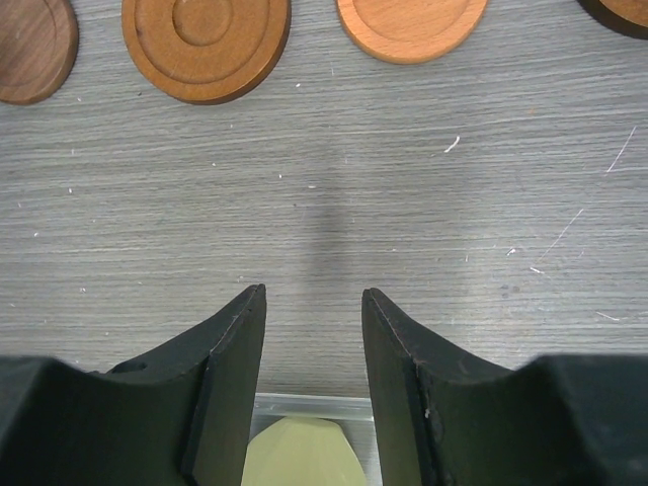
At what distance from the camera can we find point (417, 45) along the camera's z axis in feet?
0.75

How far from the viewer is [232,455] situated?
3.66 inches

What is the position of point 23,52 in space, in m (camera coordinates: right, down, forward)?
(-0.202, -0.134, 0.270)

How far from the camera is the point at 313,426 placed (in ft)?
0.77

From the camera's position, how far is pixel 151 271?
0.889 ft

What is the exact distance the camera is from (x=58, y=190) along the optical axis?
27.9 centimetres

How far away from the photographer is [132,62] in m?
0.27

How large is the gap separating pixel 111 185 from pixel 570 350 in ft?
1.02

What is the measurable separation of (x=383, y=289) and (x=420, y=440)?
0.18 metres

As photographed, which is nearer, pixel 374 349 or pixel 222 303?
pixel 374 349

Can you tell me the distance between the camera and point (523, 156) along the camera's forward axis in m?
0.23

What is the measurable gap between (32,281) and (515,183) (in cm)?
33.4

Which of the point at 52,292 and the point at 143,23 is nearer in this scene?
the point at 143,23

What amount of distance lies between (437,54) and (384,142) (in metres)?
0.06

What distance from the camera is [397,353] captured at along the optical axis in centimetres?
8.3

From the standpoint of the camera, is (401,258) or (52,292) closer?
(401,258)

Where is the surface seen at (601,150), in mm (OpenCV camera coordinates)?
(161, -55, 224)

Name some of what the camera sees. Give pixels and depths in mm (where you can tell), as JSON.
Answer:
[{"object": "cream cup", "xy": [299, 456], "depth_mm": 218}, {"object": "orange coaster", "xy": [410, 22], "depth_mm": 230}, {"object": "ringed coaster", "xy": [206, 41], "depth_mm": 250}, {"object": "clear tray", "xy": [304, 405]}]
